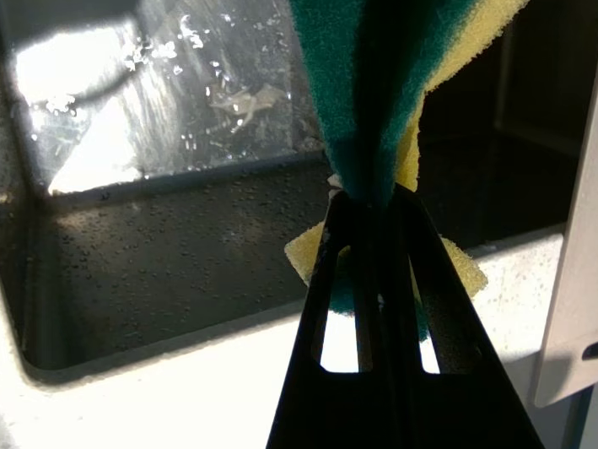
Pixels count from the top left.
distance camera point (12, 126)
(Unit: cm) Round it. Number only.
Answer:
40
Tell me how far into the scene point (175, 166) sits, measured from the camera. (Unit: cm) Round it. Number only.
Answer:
46
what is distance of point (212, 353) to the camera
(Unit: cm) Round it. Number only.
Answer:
28
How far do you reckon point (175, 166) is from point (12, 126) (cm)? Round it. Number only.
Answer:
12
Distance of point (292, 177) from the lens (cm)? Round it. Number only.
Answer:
48
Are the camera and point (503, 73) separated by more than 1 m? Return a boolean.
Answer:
false
